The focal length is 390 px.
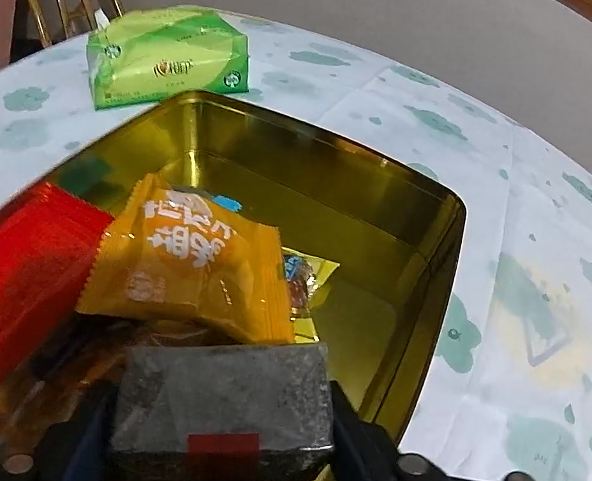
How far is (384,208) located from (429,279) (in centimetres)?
4.7

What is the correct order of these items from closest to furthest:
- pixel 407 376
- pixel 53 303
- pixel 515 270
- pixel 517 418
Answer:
pixel 53 303
pixel 407 376
pixel 517 418
pixel 515 270

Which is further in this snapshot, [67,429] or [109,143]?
[109,143]

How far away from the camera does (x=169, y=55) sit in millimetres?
282

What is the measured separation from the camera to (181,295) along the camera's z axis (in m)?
0.121

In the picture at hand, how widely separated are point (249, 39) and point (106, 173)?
34.4 cm

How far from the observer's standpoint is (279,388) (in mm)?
97

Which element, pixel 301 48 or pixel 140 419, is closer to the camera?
pixel 140 419

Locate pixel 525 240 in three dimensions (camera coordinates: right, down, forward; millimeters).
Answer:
(177, -5, 264)

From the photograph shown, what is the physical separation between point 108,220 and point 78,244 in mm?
16

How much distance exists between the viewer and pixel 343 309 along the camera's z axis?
19.0 cm

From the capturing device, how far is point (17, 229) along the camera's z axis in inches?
5.05

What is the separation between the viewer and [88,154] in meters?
0.171

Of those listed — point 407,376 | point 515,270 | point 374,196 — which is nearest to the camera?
point 407,376

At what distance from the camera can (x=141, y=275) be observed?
0.119m

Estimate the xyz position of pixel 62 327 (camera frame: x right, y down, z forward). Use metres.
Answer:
(-0.078, 0.029, 0.114)

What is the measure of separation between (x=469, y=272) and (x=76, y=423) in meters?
0.222

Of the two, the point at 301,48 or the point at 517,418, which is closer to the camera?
the point at 517,418

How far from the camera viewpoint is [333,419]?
0.304 feet

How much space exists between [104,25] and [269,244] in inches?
10.31

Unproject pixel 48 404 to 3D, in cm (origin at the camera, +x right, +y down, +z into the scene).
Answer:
(-8.3, 5.6, 10.5)

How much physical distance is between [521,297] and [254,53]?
0.364m

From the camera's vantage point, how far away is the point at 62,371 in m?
0.113
